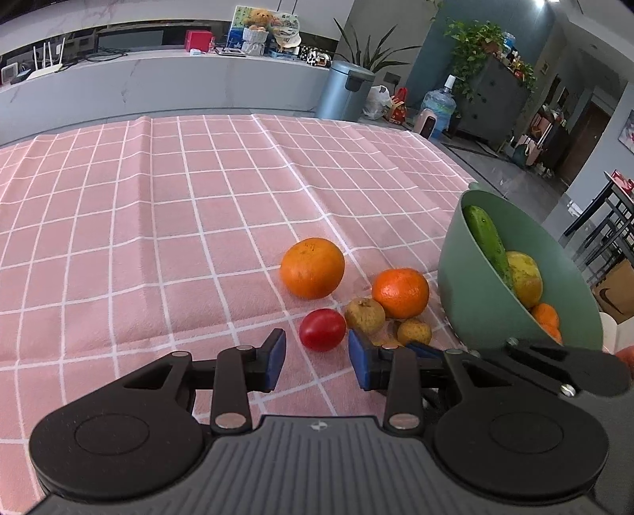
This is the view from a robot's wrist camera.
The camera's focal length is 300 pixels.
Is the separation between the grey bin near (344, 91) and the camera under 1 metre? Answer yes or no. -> No
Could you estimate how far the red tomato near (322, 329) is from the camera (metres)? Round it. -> Around 0.18 metres
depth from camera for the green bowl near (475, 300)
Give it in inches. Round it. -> Around 7 inches
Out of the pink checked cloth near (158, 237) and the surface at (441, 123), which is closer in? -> The pink checked cloth near (158, 237)
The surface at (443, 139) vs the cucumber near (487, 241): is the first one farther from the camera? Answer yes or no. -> Yes
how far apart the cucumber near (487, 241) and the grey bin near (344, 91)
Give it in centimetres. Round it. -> Around 140 centimetres
